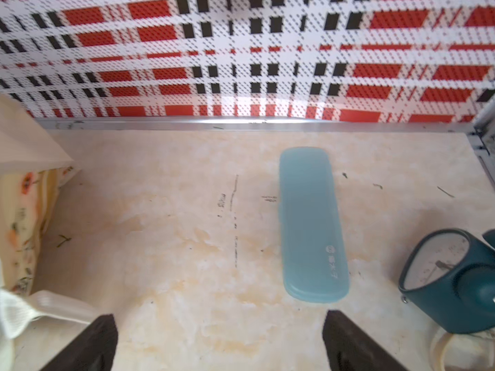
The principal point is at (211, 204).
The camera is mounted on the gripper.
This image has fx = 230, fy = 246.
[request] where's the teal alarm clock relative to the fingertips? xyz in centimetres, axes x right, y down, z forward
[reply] (21.5, 1.3, 10.1)
